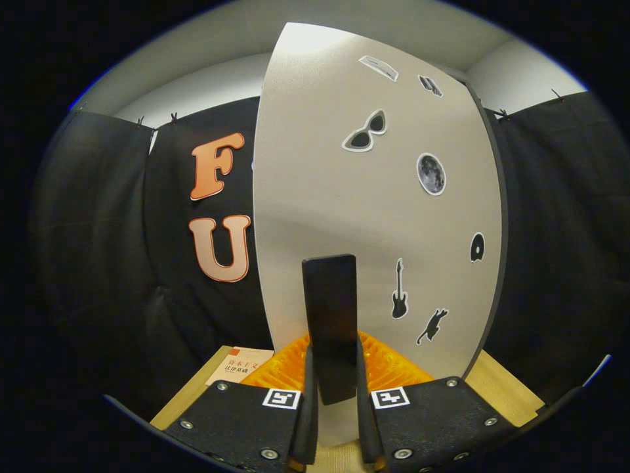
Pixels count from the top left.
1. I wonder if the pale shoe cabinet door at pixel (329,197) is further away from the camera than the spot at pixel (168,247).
No.
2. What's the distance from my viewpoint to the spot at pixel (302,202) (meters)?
It's about 0.146 meters away.
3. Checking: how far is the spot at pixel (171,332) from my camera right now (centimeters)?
Depth: 77.3 centimeters.
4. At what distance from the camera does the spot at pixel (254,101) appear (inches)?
It's roughly 28.3 inches from the lens.
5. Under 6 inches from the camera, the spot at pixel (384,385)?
Yes.
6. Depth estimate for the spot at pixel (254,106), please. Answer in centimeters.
It's about 71.8 centimeters away.
